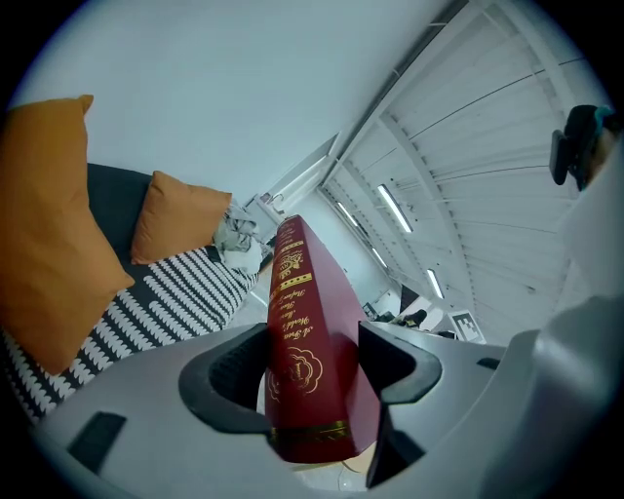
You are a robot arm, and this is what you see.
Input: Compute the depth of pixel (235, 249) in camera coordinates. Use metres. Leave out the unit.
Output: 0.95
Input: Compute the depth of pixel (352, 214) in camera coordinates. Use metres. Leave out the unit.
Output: 4.58
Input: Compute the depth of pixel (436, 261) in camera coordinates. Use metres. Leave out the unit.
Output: 2.92
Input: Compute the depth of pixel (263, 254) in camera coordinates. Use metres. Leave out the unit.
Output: 1.26
